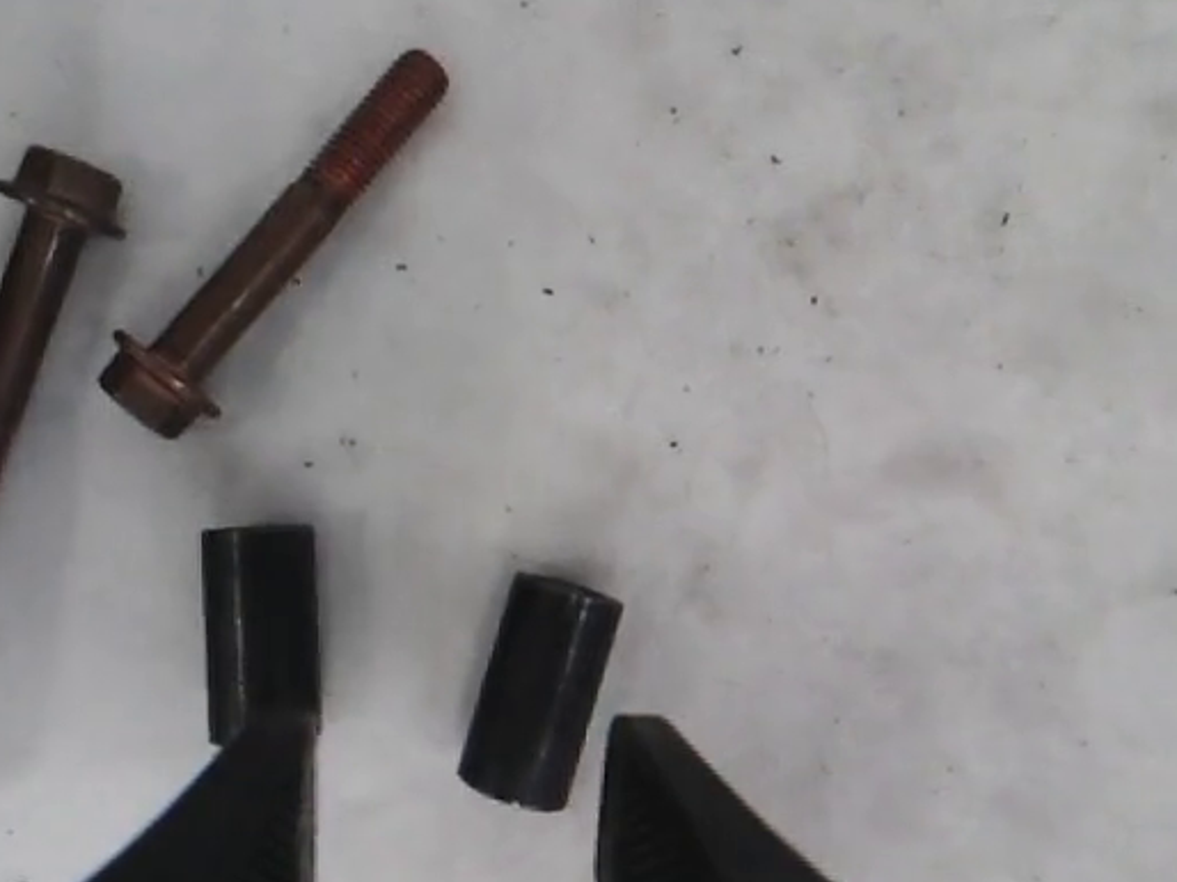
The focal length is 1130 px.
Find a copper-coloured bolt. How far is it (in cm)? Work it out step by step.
Position in the image: (156, 381)
Edges: (130, 411), (421, 125)
Apparent span = √((421 - 130)² + (411 - 125)²) = 408 px
Actual span ≈ 6.4 cm
Distance = focal length · actual span / apparent span = 1130 · 6.4 / 408 = 17.7 cm
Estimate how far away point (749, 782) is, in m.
0.18
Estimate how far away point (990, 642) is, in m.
0.18
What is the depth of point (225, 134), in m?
0.18
